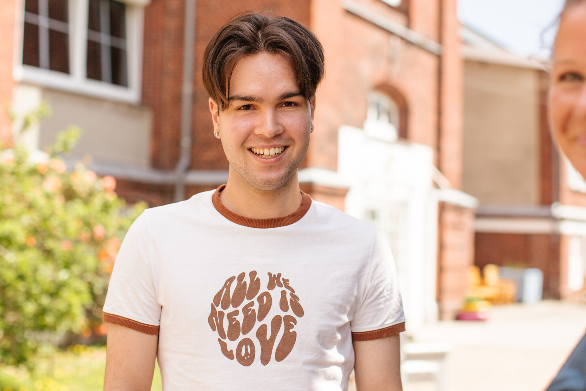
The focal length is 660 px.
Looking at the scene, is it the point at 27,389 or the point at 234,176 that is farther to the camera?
the point at 27,389

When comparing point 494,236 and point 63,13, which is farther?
point 494,236

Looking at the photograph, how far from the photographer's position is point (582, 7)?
0.98m

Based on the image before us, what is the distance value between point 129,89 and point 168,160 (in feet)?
4.57

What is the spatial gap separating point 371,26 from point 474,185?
11120 millimetres

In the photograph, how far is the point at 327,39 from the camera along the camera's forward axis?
10875mm

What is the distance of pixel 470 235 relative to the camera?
1621 centimetres

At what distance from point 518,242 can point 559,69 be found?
2112 cm

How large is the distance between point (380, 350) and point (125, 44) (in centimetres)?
1040

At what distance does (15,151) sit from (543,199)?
17348 millimetres

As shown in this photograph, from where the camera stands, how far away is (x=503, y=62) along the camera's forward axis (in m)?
20.5

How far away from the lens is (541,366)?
9741 millimetres

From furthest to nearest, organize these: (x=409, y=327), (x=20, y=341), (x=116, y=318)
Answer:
1. (x=409, y=327)
2. (x=20, y=341)
3. (x=116, y=318)

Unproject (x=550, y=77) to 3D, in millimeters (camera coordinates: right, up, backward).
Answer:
(450, 206, -1131)

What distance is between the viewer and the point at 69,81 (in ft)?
33.5

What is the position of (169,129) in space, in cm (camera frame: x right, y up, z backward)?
(-220, 118, -1170)

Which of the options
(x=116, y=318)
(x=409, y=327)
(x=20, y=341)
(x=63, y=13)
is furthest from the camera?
(x=409, y=327)

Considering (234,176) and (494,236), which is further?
(494,236)

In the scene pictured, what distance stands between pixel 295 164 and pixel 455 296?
1347cm

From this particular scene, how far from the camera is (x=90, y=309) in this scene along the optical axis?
914 centimetres

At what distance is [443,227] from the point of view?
14.4 meters

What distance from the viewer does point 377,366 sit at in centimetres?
201

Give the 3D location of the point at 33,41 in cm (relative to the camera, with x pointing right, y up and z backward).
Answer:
(-387, 230, -987)
